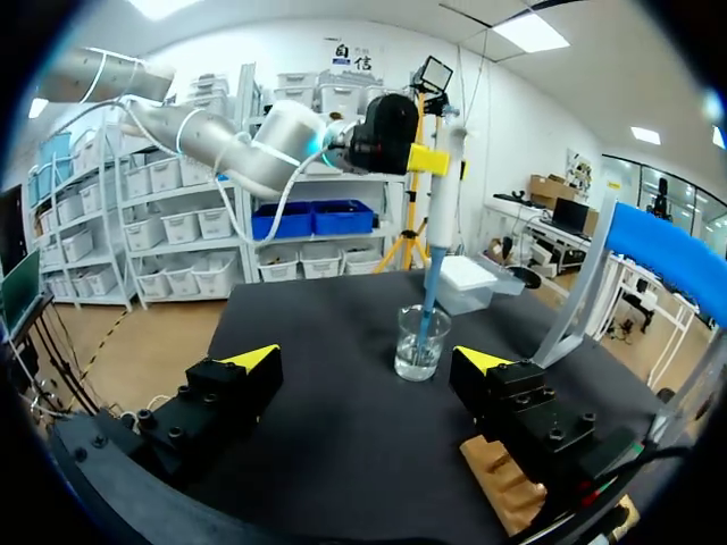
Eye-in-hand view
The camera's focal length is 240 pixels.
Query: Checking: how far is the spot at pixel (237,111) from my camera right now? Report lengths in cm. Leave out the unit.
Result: 115
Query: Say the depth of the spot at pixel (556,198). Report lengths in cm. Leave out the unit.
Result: 237
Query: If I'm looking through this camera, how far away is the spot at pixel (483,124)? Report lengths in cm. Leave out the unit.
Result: 215
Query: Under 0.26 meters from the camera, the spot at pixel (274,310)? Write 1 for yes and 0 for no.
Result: 0
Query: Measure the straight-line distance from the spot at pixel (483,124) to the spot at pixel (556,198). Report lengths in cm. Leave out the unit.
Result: 140
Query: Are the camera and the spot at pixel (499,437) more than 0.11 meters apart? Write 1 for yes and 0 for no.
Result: 0
